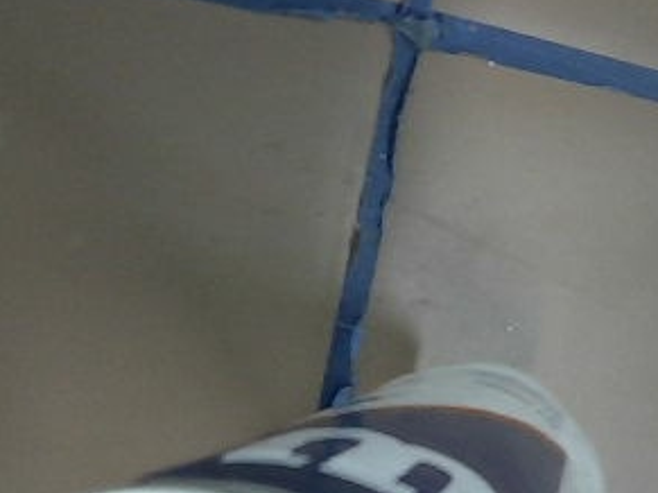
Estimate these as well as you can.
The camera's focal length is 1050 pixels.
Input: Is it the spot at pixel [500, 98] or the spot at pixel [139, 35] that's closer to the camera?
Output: The spot at pixel [139, 35].
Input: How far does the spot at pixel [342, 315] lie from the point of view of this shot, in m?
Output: 0.287 m.
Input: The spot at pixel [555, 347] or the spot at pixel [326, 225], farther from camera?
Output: The spot at pixel [555, 347].
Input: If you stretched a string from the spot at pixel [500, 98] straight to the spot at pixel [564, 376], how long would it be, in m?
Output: 0.106 m.
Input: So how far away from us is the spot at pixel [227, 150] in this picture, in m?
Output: 0.253 m.
